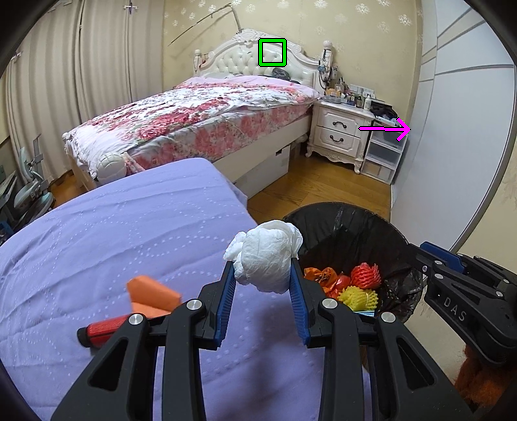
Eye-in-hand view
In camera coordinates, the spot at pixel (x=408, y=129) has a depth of 130.8 cm.
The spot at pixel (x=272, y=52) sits 157.2 cm from the camera.
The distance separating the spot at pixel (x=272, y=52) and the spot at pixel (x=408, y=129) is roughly 157.3 cm.
